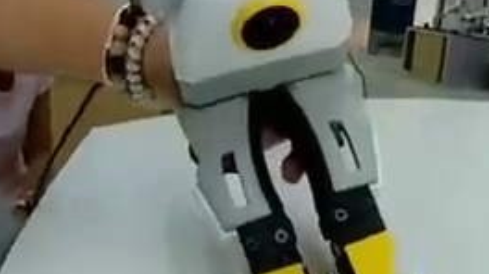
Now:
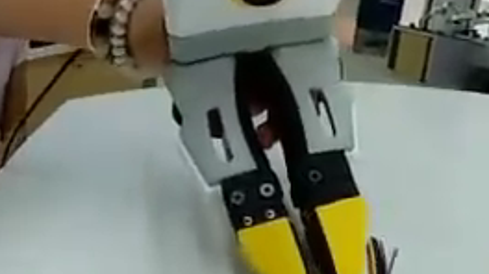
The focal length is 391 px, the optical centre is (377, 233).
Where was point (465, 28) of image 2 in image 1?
[479, 26]
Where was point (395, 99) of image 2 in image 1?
[414, 115]
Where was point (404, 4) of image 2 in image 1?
[417, 4]
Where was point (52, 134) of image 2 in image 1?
[78, 166]
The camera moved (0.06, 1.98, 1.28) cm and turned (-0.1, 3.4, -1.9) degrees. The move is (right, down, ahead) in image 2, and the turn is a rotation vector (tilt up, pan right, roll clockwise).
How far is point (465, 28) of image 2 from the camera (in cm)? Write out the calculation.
In image 1: (479, 26)
Lens distortion: too large to triangulate
Depth ~ 483.0 cm
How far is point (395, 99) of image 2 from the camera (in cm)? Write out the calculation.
In image 1: (414, 115)
Lens distortion: too large to triangulate
Depth ~ 54.6 cm
